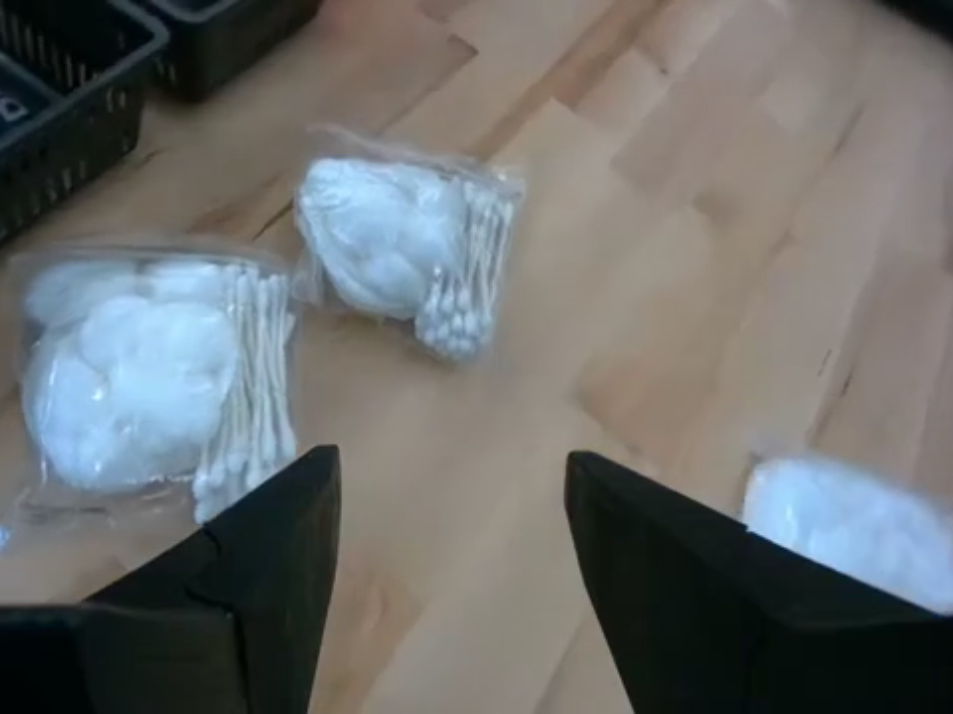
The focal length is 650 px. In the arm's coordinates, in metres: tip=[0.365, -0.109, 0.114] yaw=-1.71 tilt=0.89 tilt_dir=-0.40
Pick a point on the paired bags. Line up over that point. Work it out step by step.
Paired bags: pixel (153, 377)
Going straight down, the gripper lands at: (327, 582)
Error right in the image ~ -0.060 m
Error up in the image ~ 0.051 m
Image right, in the arm's axes = (cos(yaw), sin(yaw)) = (cos(-1.71), sin(-1.71)) = (-0.139, -0.990)
Image up, in the arm's axes = (-sin(yaw), cos(yaw)) = (0.990, -0.139)
Move = error right * image right + error up * image up = -0.060 * (-0.139, -0.990) + 0.051 * (0.990, -0.139) = (0.059, 0.052) m
New position = tip + move = (0.365, -0.109) + (0.059, 0.052) = (0.424, -0.057) m
Length of the move = sqrt(0.059**2 + 0.052**2) = 0.079 m
Already lined up (within 0.02 m)? 0.079 >= 0.02, so no
